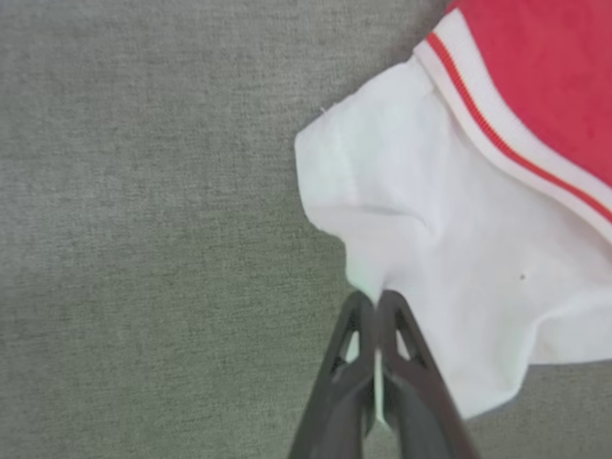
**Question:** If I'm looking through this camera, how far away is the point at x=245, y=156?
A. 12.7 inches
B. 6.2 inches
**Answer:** B.

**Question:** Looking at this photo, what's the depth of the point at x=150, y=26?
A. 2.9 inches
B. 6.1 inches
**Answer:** B.

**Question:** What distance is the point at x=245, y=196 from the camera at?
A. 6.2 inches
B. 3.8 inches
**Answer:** A.

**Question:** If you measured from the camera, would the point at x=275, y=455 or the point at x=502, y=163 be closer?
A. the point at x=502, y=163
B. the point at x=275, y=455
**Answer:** A.

